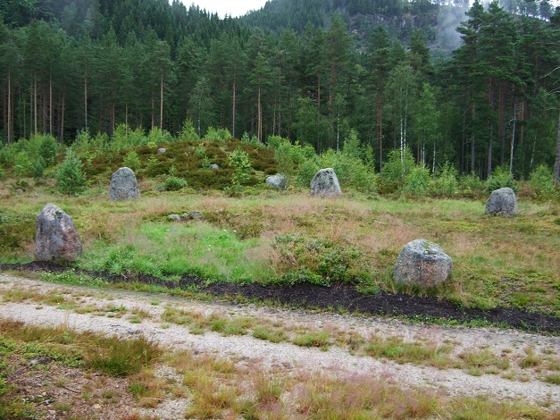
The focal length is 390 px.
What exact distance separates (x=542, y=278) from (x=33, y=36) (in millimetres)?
62889

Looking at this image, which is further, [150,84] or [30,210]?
[150,84]

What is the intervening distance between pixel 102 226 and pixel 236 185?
12653 millimetres

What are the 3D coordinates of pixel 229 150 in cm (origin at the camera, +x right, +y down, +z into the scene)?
(-483, -563, 3703)

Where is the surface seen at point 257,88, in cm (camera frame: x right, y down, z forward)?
(-308, -1682, 5391)

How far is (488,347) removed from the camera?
26.4 ft

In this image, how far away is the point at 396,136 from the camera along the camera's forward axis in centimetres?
4888

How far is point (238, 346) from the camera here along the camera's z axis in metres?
7.53

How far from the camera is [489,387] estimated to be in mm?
6195

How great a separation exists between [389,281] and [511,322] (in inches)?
127

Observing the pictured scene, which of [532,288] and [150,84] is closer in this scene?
[532,288]

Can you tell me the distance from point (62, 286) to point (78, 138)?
1561 inches

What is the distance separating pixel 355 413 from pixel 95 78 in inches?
2487

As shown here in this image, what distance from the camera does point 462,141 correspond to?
50031mm

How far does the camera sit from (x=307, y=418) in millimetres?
4805

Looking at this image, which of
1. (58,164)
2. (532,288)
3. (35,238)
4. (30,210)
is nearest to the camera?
(532,288)

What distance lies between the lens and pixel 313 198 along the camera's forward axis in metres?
23.7

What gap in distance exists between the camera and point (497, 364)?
7113 millimetres

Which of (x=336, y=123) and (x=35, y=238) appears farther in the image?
(x=336, y=123)

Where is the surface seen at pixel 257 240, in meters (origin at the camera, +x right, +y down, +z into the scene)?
(-0.84, 1.16, 14.72)

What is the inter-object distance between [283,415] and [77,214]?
56.4 feet

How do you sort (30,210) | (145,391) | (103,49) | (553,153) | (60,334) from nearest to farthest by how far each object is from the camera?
(145,391) < (60,334) < (30,210) < (553,153) < (103,49)

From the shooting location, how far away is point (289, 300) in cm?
1103
